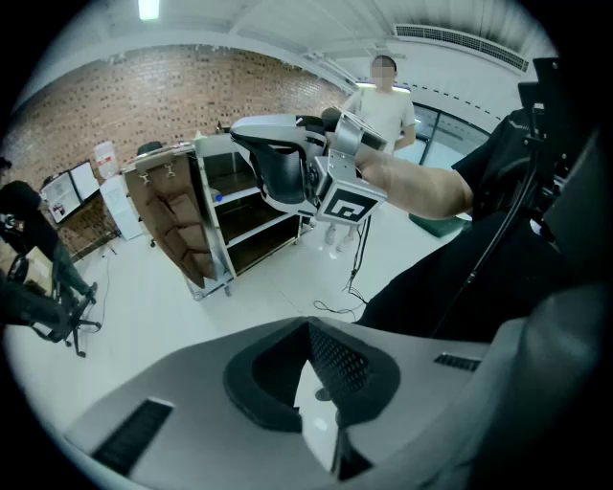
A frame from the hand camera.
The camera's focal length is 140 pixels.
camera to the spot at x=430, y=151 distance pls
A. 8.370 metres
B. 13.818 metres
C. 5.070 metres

C

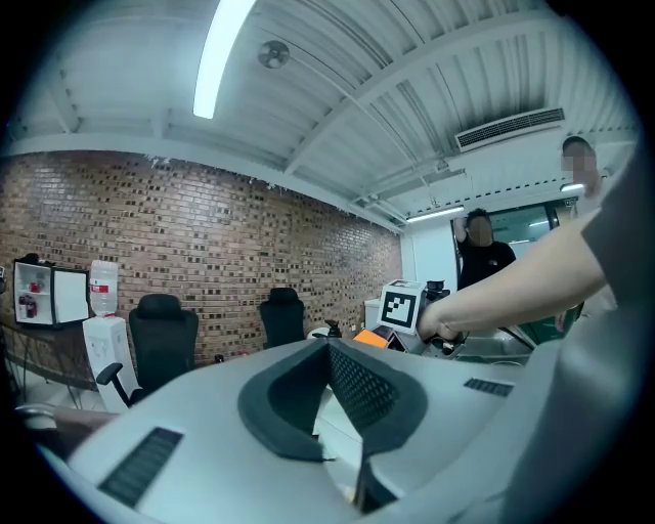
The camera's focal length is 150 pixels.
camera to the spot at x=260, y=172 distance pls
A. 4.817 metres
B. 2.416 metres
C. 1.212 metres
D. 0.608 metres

B

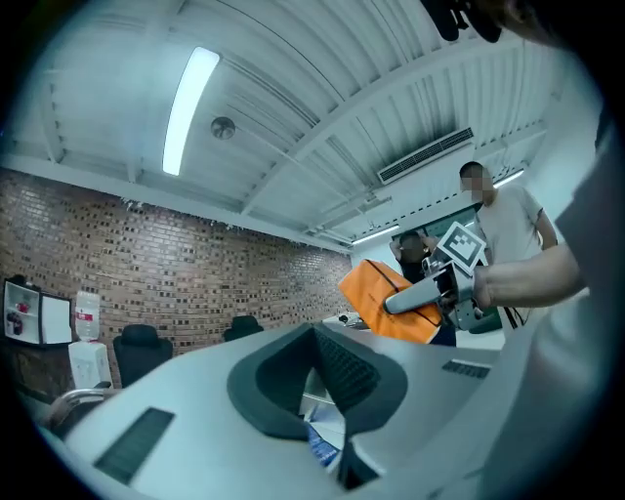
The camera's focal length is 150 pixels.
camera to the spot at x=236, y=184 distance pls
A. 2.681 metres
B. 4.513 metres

A

